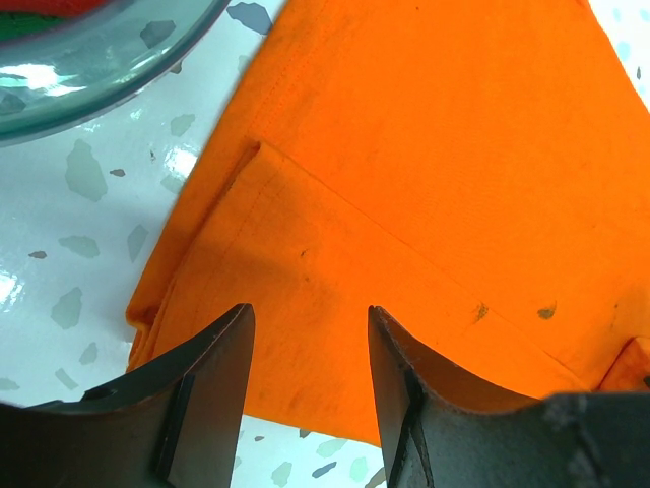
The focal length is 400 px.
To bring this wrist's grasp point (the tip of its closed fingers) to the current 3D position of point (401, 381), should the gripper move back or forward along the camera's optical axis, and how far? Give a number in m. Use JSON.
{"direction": "back", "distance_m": 0.066}

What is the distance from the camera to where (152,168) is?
15.9 cm

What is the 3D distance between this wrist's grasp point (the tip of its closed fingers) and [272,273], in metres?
0.048

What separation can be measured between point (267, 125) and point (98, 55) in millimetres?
102

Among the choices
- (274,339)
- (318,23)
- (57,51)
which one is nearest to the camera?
(57,51)

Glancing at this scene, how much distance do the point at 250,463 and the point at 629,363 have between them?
0.377 metres

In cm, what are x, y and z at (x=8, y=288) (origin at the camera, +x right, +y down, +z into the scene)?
(-11.9, 1.5, 14.4)

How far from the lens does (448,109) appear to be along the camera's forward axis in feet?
0.730

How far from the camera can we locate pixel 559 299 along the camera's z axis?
0.313m

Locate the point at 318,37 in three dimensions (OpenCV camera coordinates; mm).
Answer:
(-6, -95, 179)

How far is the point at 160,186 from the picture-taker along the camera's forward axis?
162 mm

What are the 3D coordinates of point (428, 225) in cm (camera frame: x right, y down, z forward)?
(5.7, -1.3, 23.3)

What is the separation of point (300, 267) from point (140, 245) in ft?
0.238

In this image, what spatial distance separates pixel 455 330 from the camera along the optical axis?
0.856ft

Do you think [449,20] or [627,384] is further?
[627,384]

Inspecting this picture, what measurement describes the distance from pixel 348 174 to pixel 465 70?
9.5 cm

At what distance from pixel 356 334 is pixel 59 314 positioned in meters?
0.141

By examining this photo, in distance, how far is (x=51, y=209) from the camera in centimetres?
14.6

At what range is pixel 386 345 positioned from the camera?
10.3cm

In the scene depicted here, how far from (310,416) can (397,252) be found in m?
0.103

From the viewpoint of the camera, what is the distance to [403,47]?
0.201m

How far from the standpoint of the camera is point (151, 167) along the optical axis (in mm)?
159

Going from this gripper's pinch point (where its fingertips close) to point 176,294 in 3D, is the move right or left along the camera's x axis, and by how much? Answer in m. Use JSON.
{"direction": "left", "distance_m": 0.057}

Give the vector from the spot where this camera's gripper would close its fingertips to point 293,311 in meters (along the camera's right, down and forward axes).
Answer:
(-0.011, 0.008, 0.051)

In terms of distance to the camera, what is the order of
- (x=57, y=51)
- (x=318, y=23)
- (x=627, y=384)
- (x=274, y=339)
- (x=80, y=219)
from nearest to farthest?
(x=57, y=51) → (x=80, y=219) → (x=318, y=23) → (x=274, y=339) → (x=627, y=384)

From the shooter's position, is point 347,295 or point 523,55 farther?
point 523,55

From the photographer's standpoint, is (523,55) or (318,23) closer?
(318,23)
